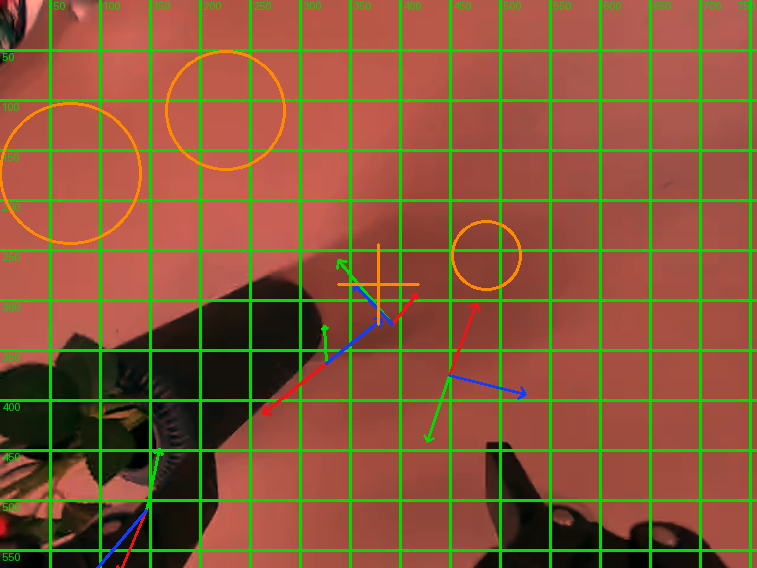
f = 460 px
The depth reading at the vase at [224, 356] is 30.1 cm.
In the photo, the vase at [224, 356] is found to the left of the gripper.
